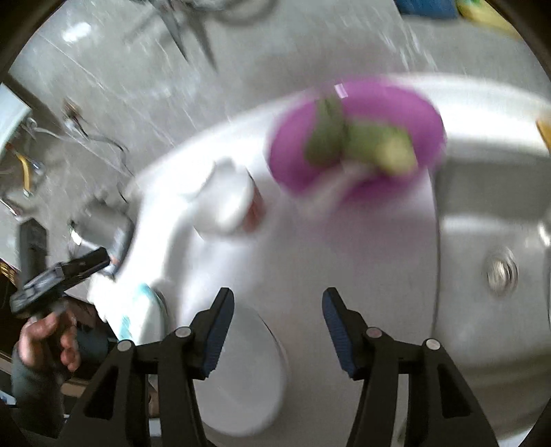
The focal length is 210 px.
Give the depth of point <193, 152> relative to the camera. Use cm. 52.4 cm
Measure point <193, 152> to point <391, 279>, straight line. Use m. 0.555 m
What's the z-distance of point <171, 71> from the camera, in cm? 29.0 cm
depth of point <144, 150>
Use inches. 21.9 in
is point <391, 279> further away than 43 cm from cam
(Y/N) N
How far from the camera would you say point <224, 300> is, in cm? 10.2 cm
